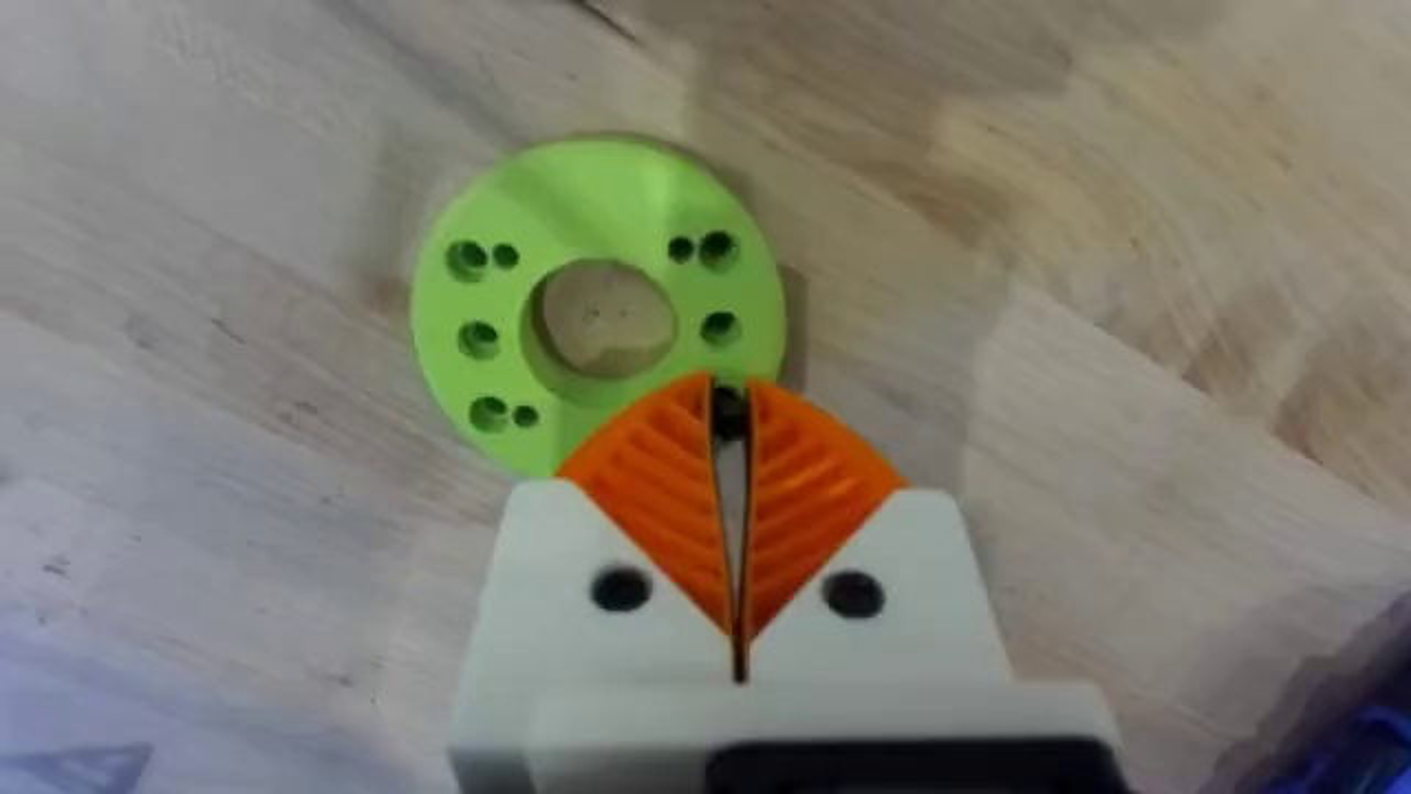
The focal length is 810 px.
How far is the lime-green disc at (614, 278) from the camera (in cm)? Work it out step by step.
Real size ≈ 8.3 cm
Edge pixels: (419, 362), (752, 220)
Size in the image = √((752 - 419)² + (362 - 220)²) = 362 px
Distance = focal length × real size / size in the image = 810 × 8.3 / 362 = 18.6 cm
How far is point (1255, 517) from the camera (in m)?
0.240
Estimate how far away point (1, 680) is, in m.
0.244
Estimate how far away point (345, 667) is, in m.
0.248
